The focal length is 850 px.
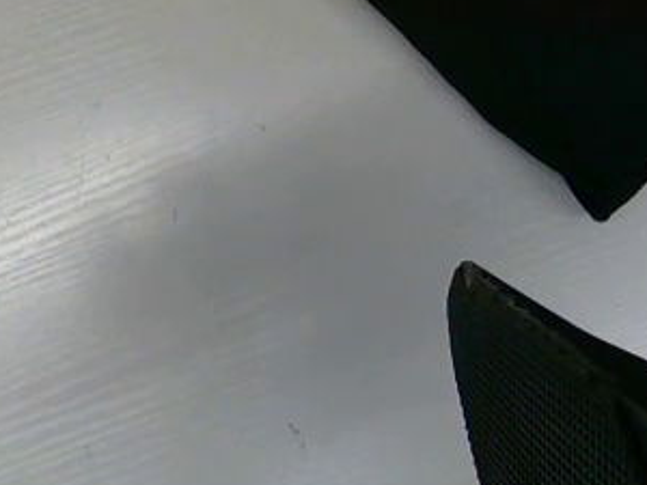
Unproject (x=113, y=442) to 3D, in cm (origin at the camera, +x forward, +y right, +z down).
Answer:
(34.5, -8.6, 8.2)

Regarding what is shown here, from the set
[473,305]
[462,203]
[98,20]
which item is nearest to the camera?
[473,305]

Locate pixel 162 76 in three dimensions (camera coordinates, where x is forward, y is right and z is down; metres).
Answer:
(0.340, -0.066, -0.068)

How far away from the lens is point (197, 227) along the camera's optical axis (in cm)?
34.6

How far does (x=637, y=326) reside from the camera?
1.249 feet

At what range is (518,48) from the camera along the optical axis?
0.36m

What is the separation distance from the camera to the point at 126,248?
1.120 ft

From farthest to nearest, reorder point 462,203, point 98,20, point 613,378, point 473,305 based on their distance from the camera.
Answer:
point 462,203
point 98,20
point 473,305
point 613,378

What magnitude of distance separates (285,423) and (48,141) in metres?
0.15

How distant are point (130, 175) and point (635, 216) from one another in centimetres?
21.5

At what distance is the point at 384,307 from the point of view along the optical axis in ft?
1.19

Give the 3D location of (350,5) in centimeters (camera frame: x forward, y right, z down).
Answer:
(35.2, 1.1, -9.9)

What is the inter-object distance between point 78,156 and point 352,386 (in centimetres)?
14.8

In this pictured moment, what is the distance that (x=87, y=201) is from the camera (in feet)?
1.11

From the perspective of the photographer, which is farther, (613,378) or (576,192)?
(576,192)

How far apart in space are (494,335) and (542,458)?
0.070 feet

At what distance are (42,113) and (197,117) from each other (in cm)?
6.3

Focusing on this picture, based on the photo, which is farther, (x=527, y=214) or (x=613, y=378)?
(x=527, y=214)

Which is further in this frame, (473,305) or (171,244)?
(171,244)

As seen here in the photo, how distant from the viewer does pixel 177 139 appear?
13.48 inches

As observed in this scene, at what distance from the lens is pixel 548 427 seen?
10.5cm

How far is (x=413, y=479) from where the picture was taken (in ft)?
1.20

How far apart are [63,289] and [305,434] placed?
11.6 cm
